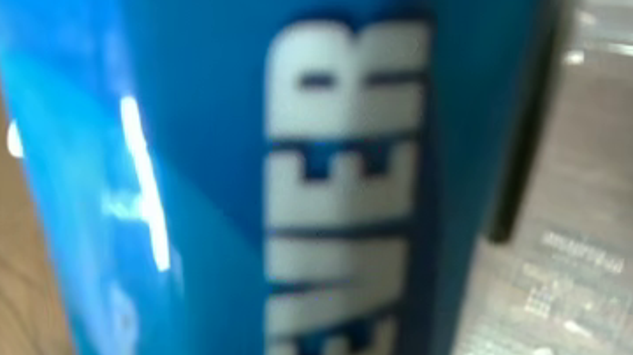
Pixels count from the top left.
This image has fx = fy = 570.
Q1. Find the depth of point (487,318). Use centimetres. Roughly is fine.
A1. It's 29 centimetres away.

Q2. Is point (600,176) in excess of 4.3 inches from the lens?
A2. Yes.

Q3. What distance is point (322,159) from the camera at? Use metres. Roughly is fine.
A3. Depth: 0.05 metres.

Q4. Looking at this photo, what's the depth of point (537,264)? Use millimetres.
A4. Close to 278 millimetres.

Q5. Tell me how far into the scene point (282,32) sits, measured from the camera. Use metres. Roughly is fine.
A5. The camera is 0.05 metres from point (282,32).

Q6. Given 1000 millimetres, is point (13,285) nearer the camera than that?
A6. Yes.

